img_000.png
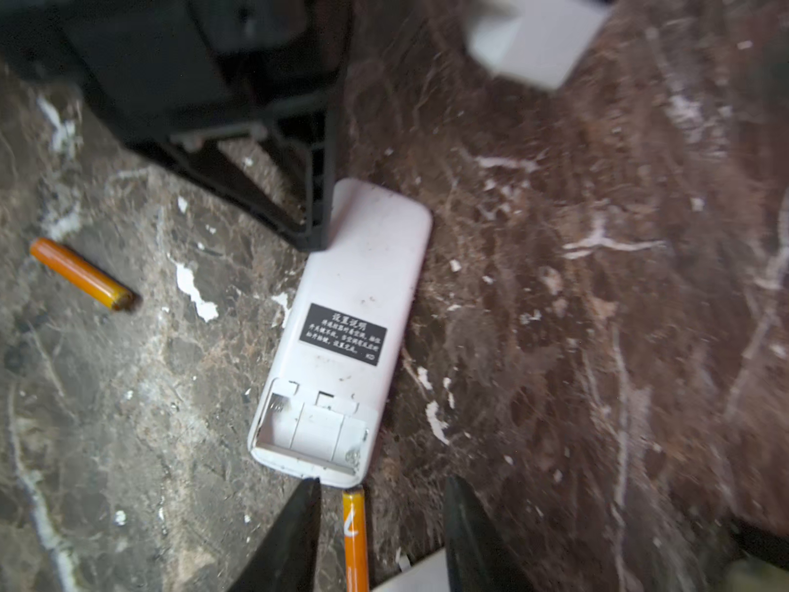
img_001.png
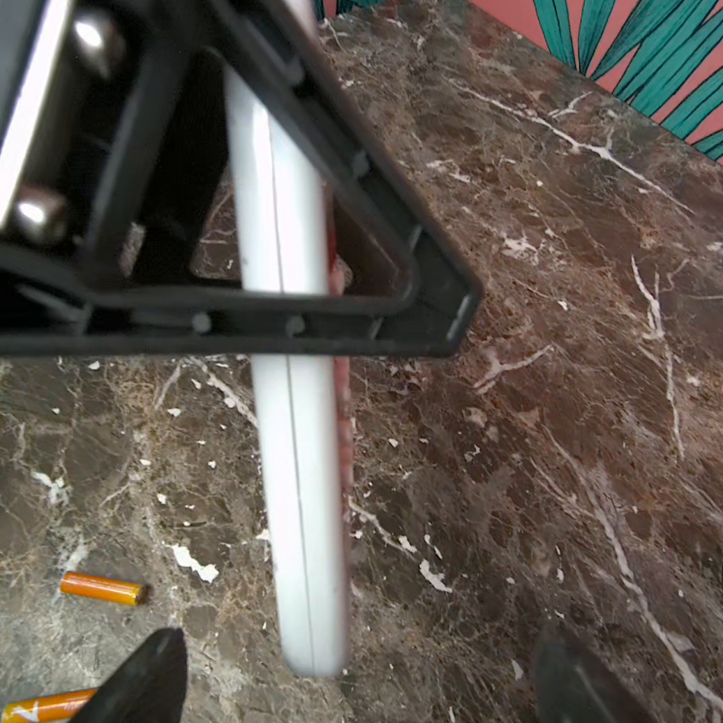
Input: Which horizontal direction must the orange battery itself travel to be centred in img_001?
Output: right
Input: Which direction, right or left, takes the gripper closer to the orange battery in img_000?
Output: left
